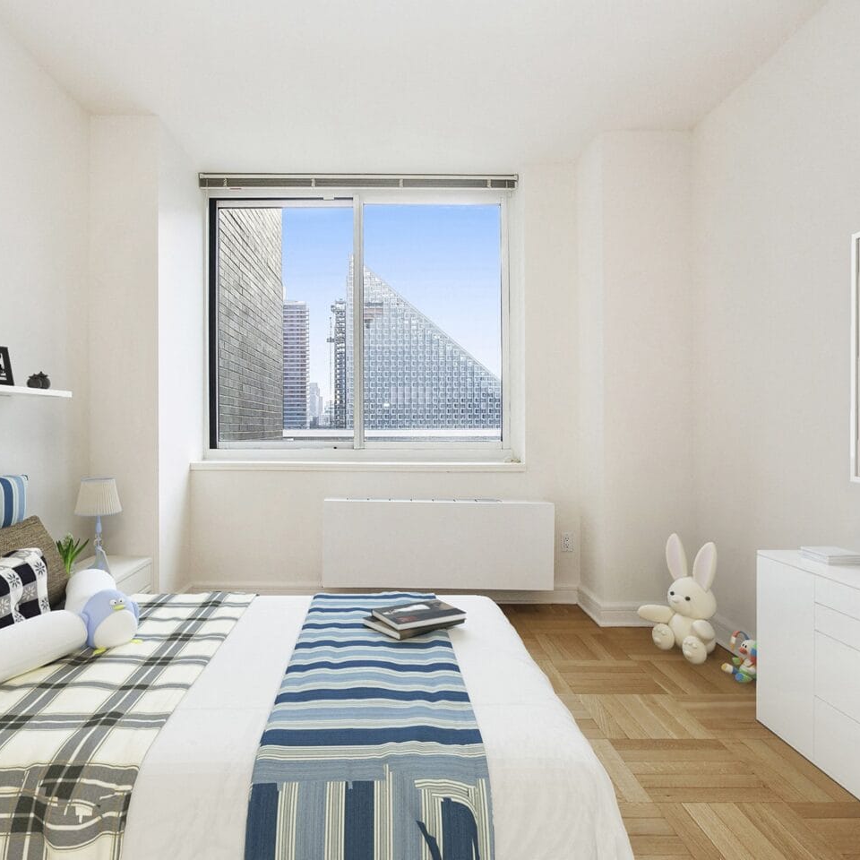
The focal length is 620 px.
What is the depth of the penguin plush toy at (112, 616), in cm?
181.6
